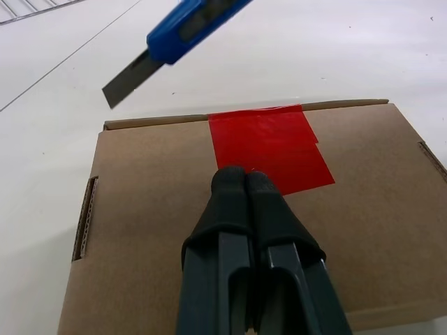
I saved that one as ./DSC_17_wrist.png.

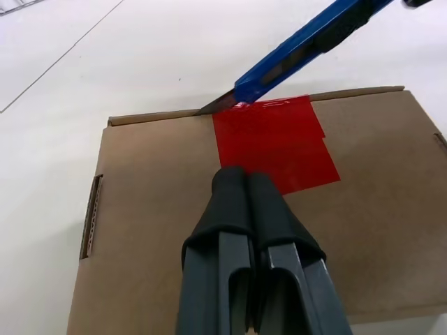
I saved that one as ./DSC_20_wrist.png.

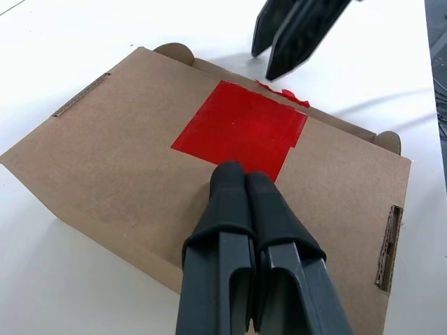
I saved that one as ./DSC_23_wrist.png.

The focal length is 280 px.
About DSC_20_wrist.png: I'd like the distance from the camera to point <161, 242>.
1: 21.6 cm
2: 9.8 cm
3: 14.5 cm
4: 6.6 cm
2
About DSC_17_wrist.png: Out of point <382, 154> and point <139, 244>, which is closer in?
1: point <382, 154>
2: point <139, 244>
2
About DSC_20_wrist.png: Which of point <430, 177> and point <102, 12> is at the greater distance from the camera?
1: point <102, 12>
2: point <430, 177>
1
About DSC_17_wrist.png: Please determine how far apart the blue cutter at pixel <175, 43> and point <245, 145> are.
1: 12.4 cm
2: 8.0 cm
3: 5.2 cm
3
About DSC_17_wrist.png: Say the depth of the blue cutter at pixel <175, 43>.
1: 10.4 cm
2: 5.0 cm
1
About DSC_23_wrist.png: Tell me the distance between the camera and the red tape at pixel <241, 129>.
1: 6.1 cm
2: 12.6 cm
2
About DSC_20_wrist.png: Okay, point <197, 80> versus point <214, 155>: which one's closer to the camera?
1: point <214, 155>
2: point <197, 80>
1
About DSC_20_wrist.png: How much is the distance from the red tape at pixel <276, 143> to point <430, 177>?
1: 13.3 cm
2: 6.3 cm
2
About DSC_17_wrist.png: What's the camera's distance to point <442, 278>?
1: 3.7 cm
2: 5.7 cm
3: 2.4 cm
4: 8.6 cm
4
